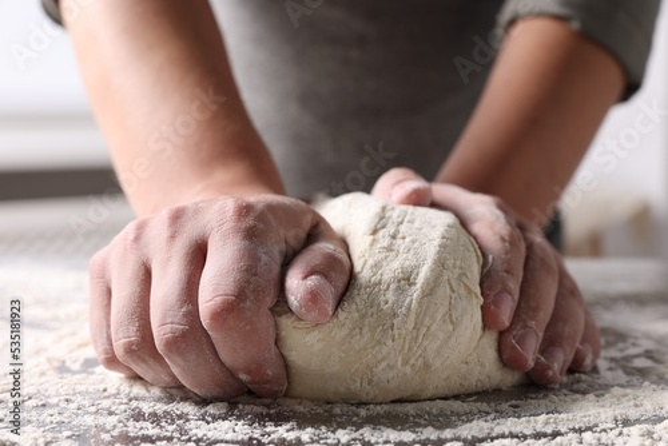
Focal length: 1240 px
[INFO] lens-to-white dough at column 396, row 311 distance: 518 millimetres
